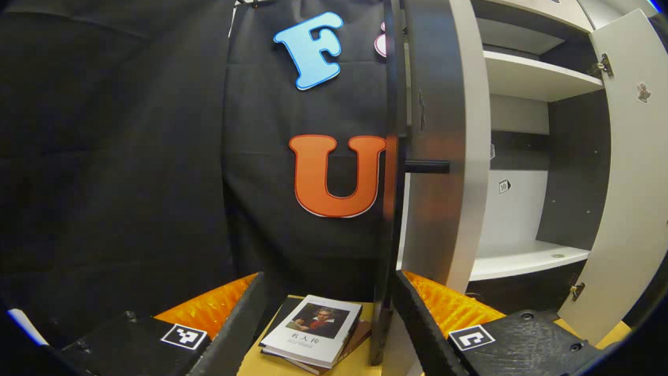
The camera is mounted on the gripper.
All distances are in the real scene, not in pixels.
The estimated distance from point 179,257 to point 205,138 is 0.415 m.
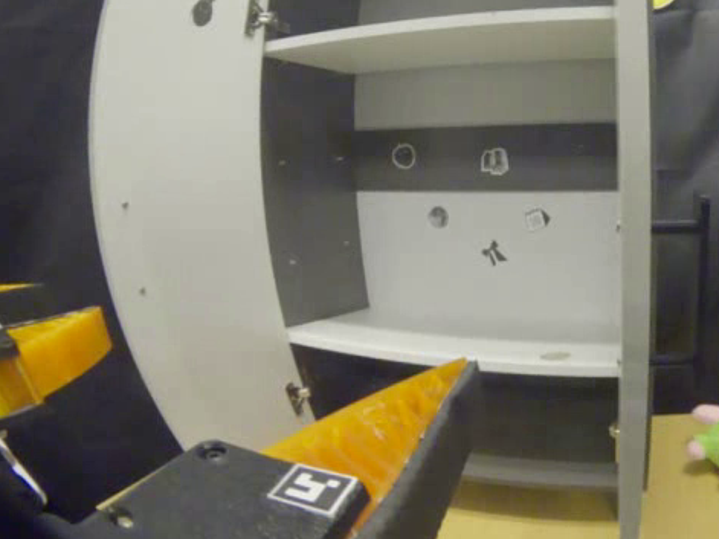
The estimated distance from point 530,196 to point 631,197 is 0.637 m.
